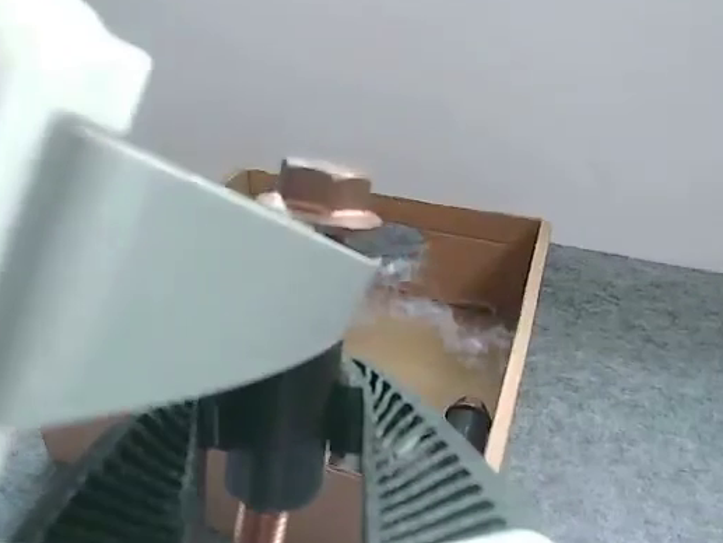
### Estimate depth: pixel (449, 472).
I'd say 0.093 meters.

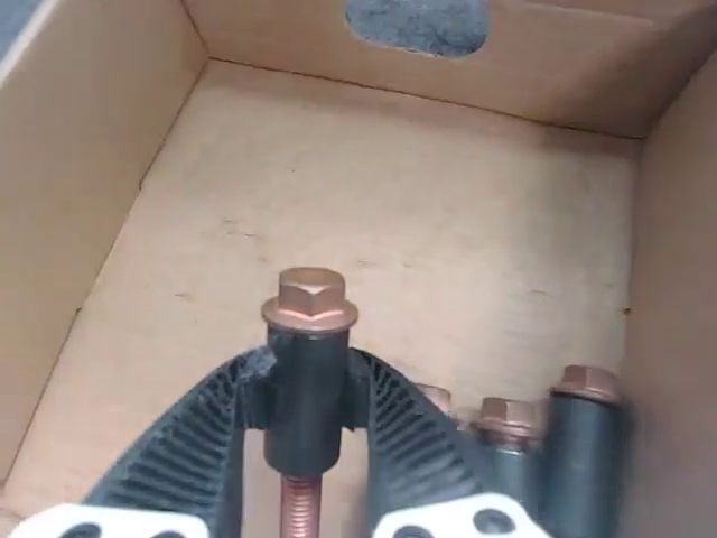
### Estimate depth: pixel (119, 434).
I'd say 0.178 meters.

